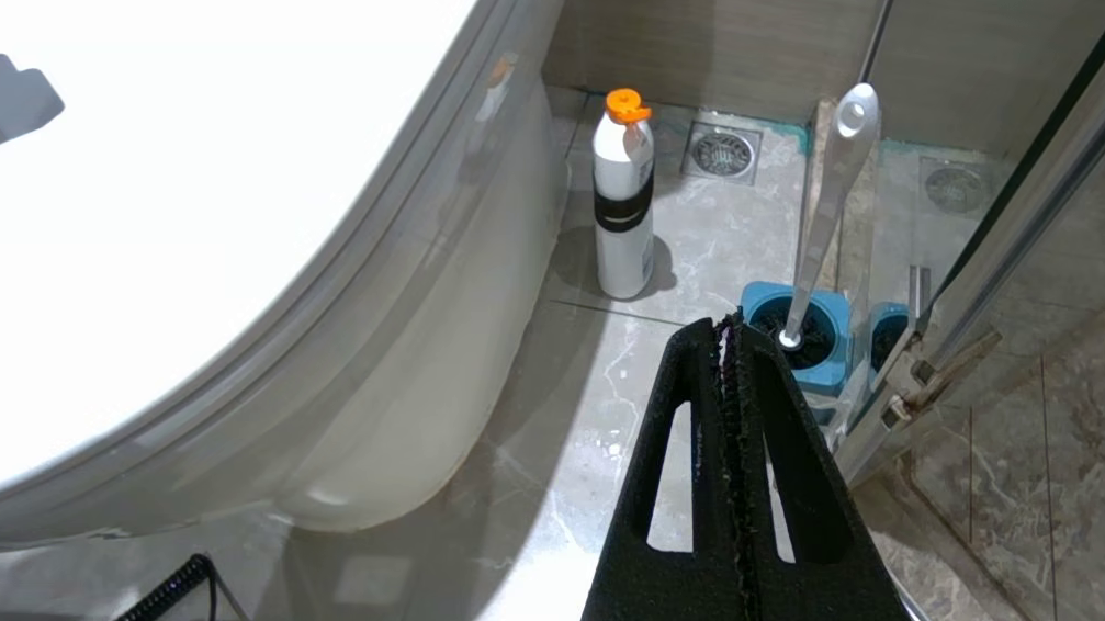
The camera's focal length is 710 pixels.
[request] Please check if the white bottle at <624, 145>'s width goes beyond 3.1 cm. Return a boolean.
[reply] True
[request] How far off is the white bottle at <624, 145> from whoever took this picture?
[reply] Somewhere near 63.5 cm.
